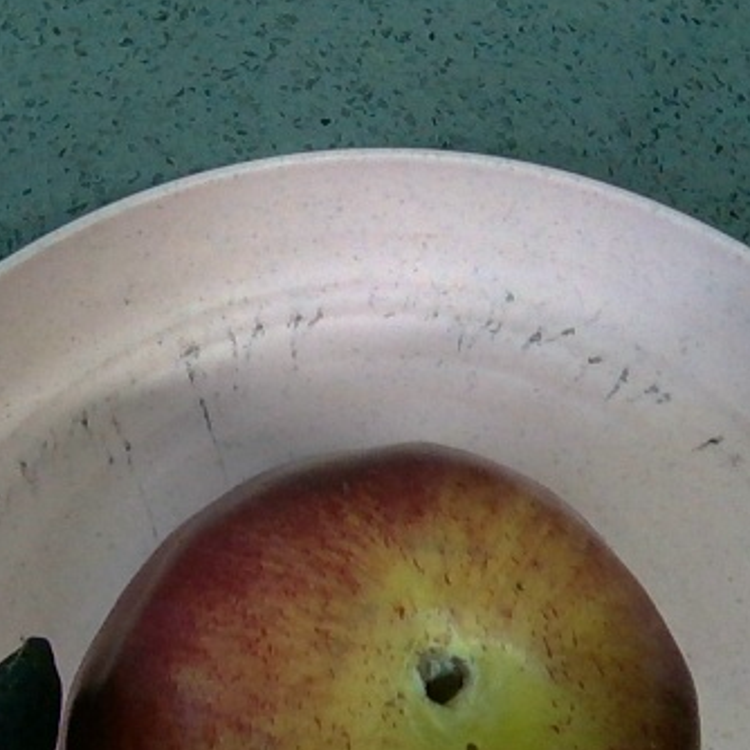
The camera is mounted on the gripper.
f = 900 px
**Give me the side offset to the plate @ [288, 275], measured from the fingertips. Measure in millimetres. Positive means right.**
-17

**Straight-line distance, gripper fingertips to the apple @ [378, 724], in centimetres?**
1.7

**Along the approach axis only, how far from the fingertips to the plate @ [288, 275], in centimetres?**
9.1

